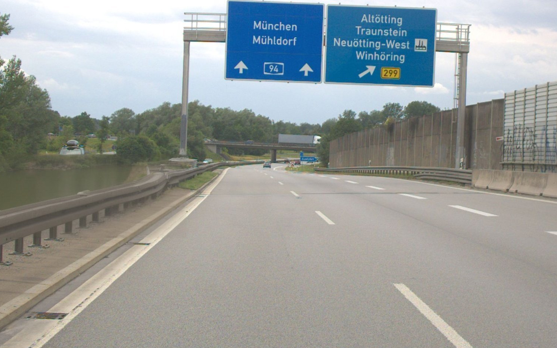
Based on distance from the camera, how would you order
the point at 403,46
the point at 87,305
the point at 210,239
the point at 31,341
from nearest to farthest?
the point at 31,341 → the point at 87,305 → the point at 210,239 → the point at 403,46

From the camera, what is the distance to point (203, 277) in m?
15.3

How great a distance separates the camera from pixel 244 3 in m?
68.2

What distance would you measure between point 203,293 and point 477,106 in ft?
186

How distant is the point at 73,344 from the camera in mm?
10067

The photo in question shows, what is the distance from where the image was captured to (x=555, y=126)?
49811mm

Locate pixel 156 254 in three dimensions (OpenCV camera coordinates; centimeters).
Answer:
(-181, 118, 1881)

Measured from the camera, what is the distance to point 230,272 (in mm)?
15972

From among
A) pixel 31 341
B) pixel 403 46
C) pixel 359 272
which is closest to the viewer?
pixel 31 341

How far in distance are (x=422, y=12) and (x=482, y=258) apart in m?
51.1

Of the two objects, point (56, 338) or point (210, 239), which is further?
point (210, 239)

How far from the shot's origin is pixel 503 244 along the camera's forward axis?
21.5 metres

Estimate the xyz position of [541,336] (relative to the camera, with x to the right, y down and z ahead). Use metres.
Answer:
(2.22, 1.36, 10.75)

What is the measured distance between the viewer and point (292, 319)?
11715 mm

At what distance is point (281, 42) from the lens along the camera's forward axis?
68.3m

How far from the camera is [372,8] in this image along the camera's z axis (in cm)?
6843

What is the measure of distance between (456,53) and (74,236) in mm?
51208

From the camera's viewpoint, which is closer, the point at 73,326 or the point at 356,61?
the point at 73,326

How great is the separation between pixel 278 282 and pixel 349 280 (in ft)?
3.15

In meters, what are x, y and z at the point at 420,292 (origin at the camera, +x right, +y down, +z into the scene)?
(1.56, 1.29, 14.01)

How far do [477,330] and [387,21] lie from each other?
58364 mm

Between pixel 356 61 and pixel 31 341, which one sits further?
pixel 356 61

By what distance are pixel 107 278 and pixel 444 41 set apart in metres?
55.2
